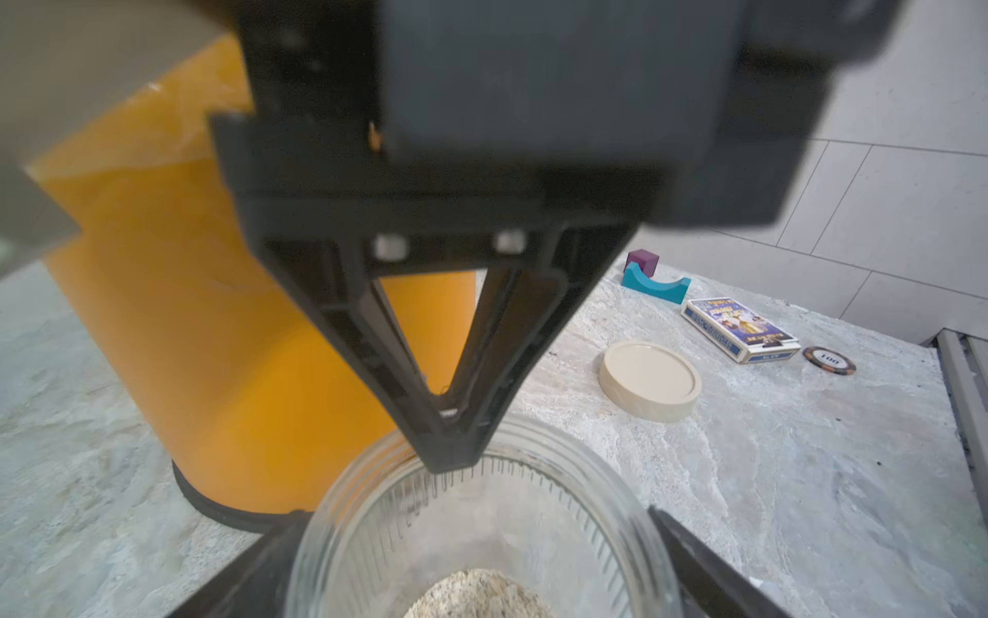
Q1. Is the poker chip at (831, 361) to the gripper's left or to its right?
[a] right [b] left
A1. a

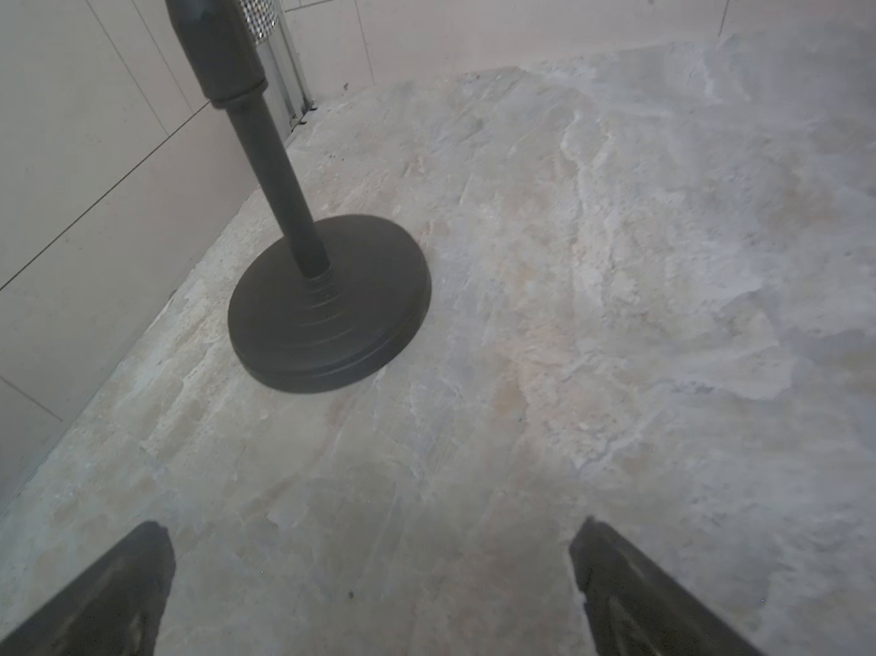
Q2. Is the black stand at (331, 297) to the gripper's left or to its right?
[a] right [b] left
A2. b

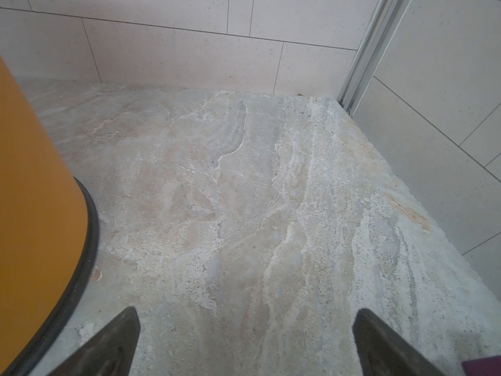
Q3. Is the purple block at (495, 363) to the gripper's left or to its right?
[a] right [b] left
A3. a

